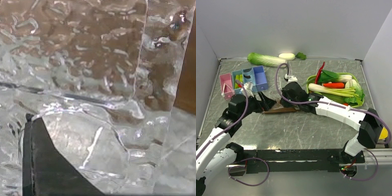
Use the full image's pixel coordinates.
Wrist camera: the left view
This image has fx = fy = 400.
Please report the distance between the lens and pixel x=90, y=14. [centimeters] 11.0
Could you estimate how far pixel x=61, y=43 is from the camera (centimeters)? 11.5
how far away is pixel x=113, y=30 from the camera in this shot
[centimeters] 11.1
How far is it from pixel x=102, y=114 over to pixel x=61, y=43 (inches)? 1.0
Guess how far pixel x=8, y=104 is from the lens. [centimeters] 13.1
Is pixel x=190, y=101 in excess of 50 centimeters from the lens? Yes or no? No
